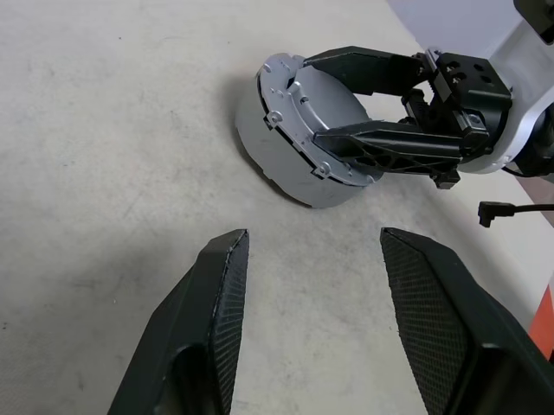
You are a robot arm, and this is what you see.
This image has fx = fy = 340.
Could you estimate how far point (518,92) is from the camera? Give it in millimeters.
169 millimeters
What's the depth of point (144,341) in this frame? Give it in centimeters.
6 centimeters
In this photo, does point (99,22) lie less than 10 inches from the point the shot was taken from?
yes
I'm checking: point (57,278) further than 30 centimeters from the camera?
no
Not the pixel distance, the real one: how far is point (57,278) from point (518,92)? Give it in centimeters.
22 centimeters
